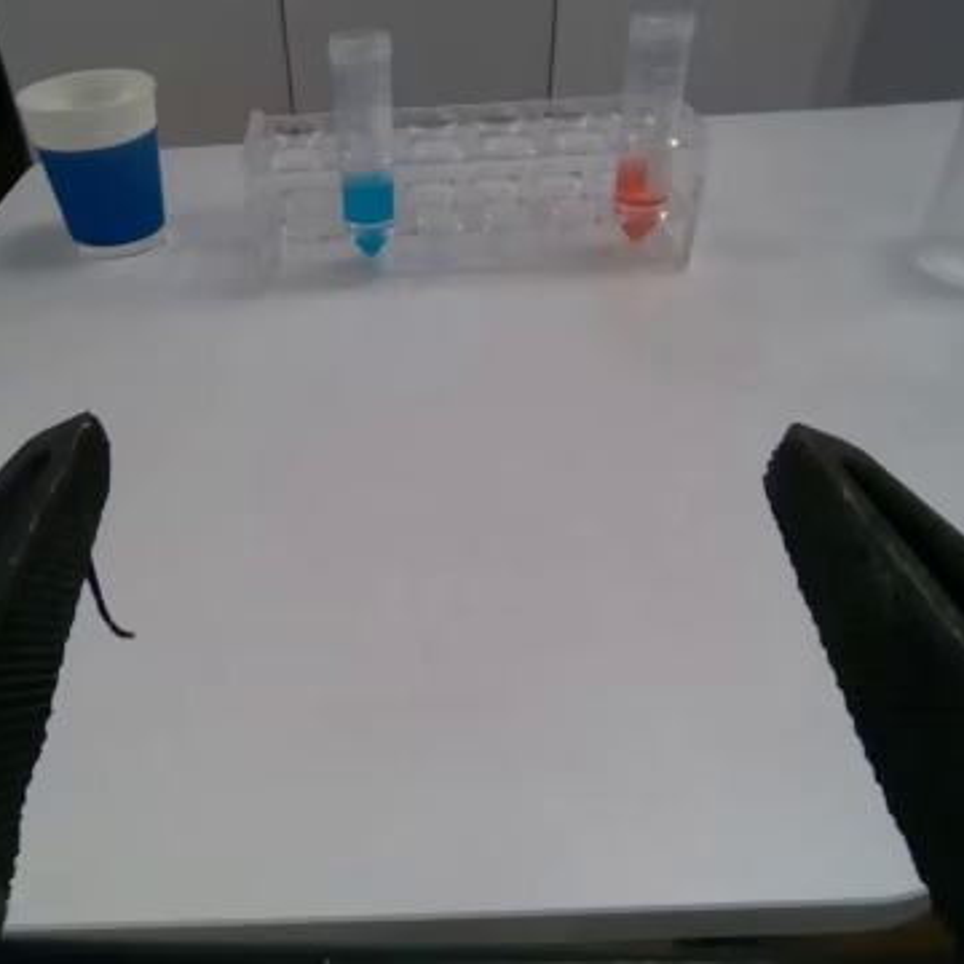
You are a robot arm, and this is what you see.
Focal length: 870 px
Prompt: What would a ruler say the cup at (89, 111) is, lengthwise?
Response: 10.4 centimeters

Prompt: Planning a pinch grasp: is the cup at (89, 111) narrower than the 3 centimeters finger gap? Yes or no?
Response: No

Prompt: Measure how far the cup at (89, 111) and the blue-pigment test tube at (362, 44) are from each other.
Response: 15.2 centimeters

